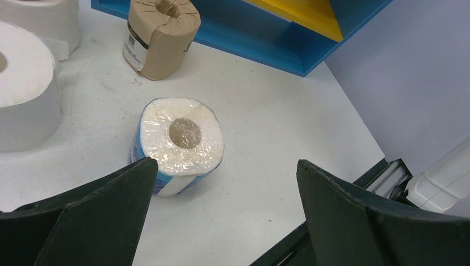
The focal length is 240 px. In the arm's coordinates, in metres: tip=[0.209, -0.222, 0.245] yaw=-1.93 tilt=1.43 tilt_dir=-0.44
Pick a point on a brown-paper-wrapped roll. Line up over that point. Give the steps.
Brown-paper-wrapped roll: pixel (163, 20)
Going straight down, the gripper lands at: (148, 223)
Gap right in the picture ≈ -0.050 m (as if seen from straight overhead; perspective puts the point's pixel right of the landing spot)
Gap up in the picture ≈ 0.256 m
Picture right, in the arm's axes = (cos(yaw), sin(yaw)) = (cos(-1.93), sin(-1.93)) = (-0.352, -0.936)
Picture up, in the arm's axes = (-sin(yaw), cos(yaw)) = (0.936, -0.352)
Move = gap right × picture right + gap up × picture up = -0.050 × (-0.352, -0.936) + 0.256 × (0.936, -0.352) = (0.257, -0.043) m
Target = tip + move = (0.209, -0.222) + (0.257, -0.043) = (0.466, -0.265) m
Length of the move = √(0.257² + (-0.043)²) = 0.261 m
Already lined up (within 0.02 m)? 0.261 ≥ 0.02, so no
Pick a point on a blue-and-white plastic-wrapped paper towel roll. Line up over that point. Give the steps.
Blue-and-white plastic-wrapped paper towel roll: pixel (178, 138)
Going straight down, the gripper lands at: (148, 223)
Gap right in the picture ≈ -0.002 m
Gap up in the picture ≈ 0.077 m
Picture right, in the arm's axes = (cos(yaw), sin(yaw)) = (cos(-1.93), sin(-1.93)) = (-0.352, -0.936)
Picture up, in the arm's axes = (-sin(yaw), cos(yaw)) = (0.936, -0.352)
Move = gap right × picture right + gap up × picture up = -0.002 × (-0.352, -0.936) + 0.077 × (0.936, -0.352) = (0.073, -0.025) m
Target = tip + move = (0.209, -0.222) + (0.073, -0.025) = (0.282, -0.247) m
Length of the move = √(0.073² + (-0.025)²) = 0.077 m
Already lined up (within 0.02 m)? 0.077 ≥ 0.02, so no
